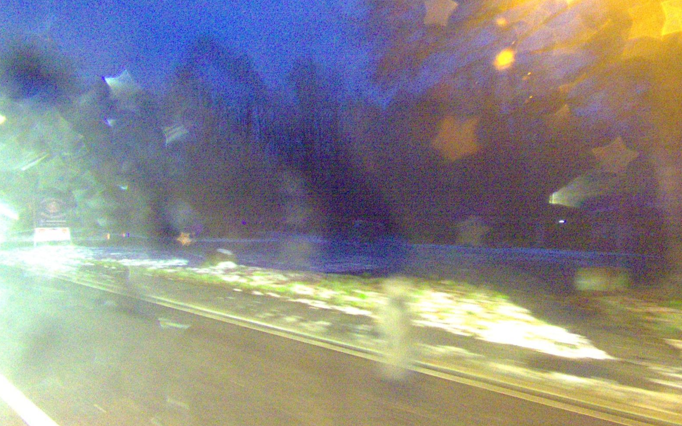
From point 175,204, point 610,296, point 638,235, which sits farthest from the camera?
point 175,204

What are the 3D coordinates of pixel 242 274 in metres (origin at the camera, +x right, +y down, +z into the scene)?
(-2.51, 1.52, 10.87)

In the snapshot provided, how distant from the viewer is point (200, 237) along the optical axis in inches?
1464

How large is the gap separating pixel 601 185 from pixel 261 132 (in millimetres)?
40836

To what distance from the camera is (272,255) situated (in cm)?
2054

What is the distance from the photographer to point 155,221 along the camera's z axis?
4302cm

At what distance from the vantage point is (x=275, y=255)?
68.0 feet

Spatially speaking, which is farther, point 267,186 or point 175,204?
point 267,186

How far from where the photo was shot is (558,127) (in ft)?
44.3

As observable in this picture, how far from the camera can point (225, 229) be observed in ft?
127

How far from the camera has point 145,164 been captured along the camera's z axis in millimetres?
65689

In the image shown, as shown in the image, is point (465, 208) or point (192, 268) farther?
point (465, 208)

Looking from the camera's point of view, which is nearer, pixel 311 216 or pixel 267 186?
pixel 311 216

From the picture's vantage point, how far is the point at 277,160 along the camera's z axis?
66492 millimetres

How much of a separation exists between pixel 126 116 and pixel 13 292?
67175 millimetres

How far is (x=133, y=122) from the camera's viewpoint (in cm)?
6700

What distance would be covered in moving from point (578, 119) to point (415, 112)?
4953 millimetres

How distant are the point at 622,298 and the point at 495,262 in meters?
9.89

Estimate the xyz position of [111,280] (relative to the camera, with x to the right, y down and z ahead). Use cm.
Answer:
(-570, 164, 1055)

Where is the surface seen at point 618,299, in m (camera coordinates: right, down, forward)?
(4.91, 1.49, 7.91)

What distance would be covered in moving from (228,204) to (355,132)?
61.1ft

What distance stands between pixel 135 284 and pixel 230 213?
3021 cm

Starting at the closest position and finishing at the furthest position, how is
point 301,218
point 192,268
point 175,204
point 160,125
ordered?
point 192,268 < point 175,204 < point 301,218 < point 160,125
